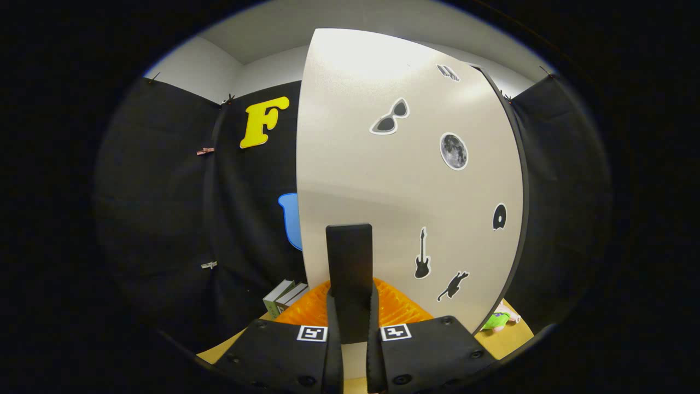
camera depth of point (454, 230):
17 centimeters
